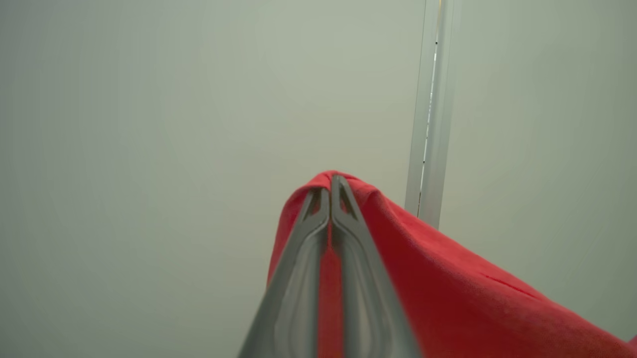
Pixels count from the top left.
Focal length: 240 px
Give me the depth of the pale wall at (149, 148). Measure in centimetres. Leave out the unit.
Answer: 37.5
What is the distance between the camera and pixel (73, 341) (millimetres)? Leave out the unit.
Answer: 373
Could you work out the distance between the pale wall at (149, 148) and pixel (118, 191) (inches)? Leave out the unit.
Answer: 3.2
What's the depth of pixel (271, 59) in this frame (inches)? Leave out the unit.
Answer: 15.3
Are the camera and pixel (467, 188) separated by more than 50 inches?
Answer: no
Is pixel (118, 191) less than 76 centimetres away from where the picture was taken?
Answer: yes
